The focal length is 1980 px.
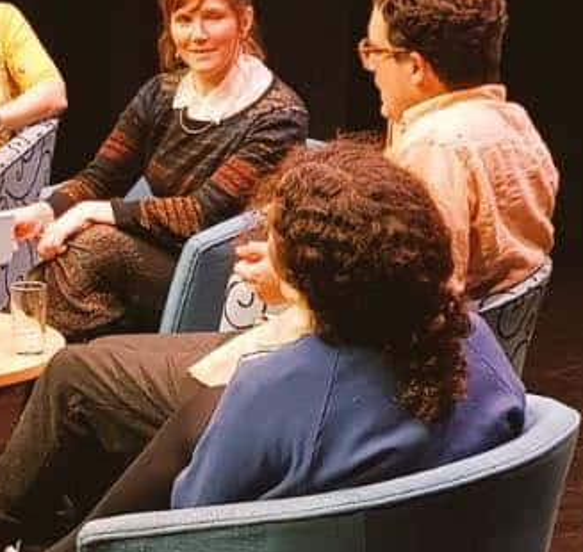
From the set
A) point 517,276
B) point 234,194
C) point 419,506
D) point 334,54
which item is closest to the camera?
point 419,506

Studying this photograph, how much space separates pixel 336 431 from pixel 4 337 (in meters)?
1.57

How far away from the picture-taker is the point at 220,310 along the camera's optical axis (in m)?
4.09

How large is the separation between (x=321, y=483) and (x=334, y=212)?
1.06ft

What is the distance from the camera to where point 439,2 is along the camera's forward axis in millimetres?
3295

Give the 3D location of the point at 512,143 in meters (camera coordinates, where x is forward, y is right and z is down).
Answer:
(3.29, 0.37, -0.22)

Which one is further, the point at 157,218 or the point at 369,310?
the point at 157,218

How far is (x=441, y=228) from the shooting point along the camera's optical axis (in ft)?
7.89

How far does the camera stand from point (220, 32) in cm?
427

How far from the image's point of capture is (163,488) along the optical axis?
3.03 m

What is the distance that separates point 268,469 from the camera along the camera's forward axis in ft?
7.78

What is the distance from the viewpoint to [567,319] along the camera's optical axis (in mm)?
6301

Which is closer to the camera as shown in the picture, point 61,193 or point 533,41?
point 61,193

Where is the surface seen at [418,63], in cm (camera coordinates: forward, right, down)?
(333, 21, -36)

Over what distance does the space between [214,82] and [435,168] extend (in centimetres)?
122

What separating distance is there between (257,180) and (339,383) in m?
1.96

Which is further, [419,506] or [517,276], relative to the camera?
[517,276]

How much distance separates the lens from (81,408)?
140 inches

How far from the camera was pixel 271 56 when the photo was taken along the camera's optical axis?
7414mm

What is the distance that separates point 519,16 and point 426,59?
15.1 feet

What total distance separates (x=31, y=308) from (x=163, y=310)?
0.67m

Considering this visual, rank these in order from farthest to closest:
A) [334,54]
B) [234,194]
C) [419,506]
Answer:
1. [334,54]
2. [234,194]
3. [419,506]

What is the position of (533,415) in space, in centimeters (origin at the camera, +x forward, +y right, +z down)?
(248, 30, 17)
